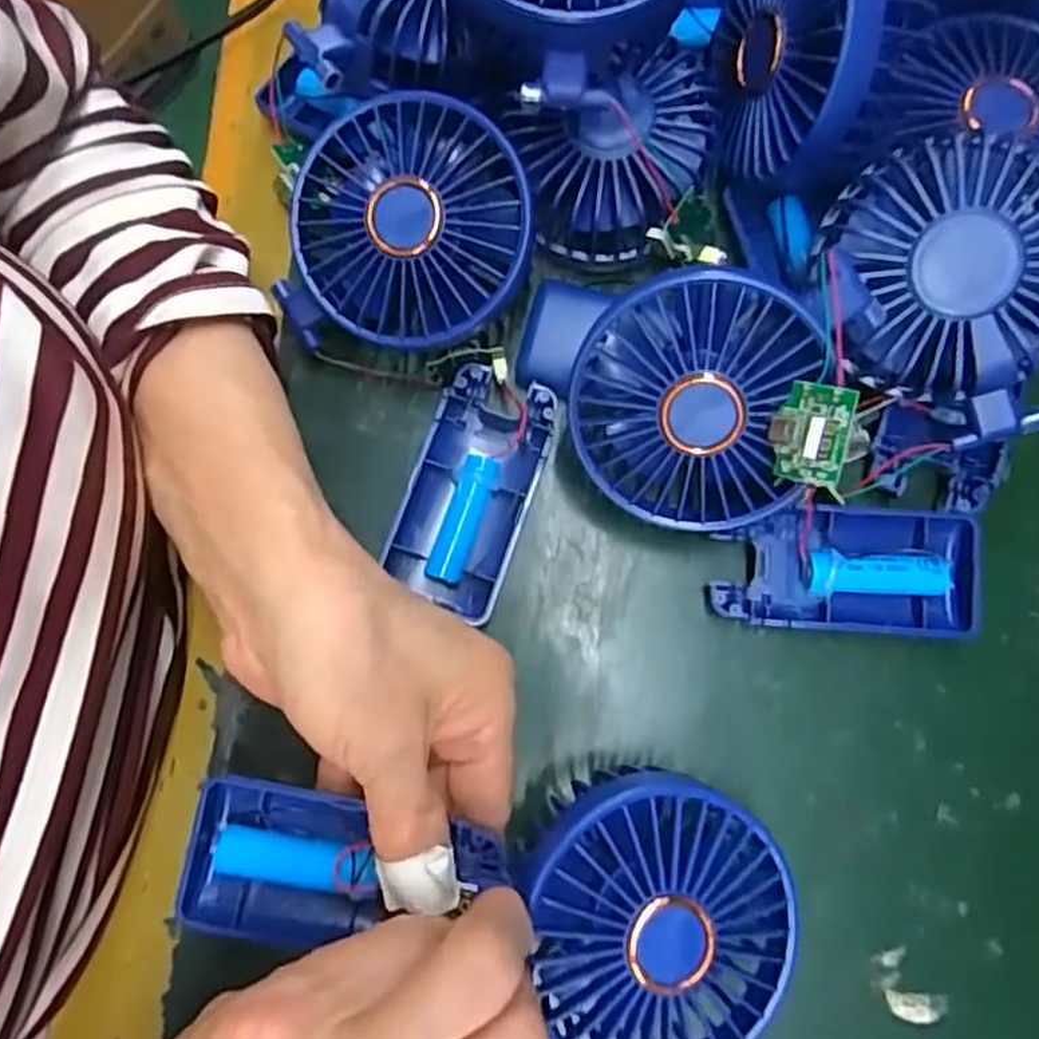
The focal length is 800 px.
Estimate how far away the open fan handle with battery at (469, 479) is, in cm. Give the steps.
Opposite edges: (532, 384), (448, 611)
Real size ≈ 9.1 cm
Apparent size = √((532 − 448)² + (611 − 384)²) = 242 px
Depth = focal length × real size ÷ apparent size = 800 × 9.1 ÷ 242 = 30.1 cm
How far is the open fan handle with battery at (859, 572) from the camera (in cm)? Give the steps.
Opposite edges: (705, 585), (979, 602)
Real size ≈ 10.0 cm
Apparent size = √((979 − 705)² + (602 − 585)²) = 275 px
Depth = focal length × real size ÷ apparent size = 800 × 10.0 ÷ 275 = 29.1 cm
